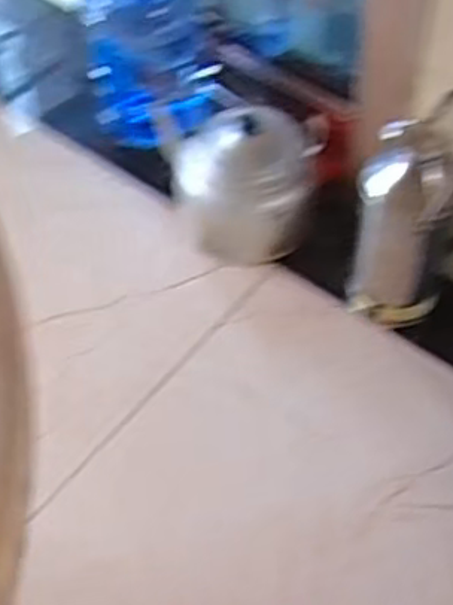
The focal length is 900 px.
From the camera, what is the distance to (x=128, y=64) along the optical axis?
1695 millimetres

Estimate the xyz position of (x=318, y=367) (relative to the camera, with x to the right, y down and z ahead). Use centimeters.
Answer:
(15.4, 10.9, 150.6)

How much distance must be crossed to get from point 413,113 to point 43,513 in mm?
821

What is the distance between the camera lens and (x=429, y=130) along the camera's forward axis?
4.328ft

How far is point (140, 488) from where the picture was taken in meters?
1.376

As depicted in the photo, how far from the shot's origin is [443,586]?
50.53 inches

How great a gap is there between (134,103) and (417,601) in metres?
1.042

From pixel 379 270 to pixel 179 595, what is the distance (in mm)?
594

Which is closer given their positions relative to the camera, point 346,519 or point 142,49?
point 346,519

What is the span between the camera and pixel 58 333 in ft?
5.006

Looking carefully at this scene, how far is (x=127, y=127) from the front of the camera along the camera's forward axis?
1793 millimetres

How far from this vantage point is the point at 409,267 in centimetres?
142.3

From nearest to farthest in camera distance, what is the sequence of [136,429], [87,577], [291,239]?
[87,577] < [136,429] < [291,239]

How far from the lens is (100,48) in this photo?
66.20 inches

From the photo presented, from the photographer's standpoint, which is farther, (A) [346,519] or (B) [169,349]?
(B) [169,349]

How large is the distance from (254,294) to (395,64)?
46.0 cm

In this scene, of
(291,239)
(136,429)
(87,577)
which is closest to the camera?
(87,577)

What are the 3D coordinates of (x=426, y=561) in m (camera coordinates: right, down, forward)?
(0.298, 0.385, 1.305)

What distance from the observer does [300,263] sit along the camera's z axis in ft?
5.797

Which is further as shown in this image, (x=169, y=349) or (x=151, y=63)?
(x=151, y=63)

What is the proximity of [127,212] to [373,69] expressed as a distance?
49.2 centimetres

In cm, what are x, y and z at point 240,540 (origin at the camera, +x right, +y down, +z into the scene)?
(2.1, 35.8, 133.8)

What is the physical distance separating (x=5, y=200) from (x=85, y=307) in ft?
0.734
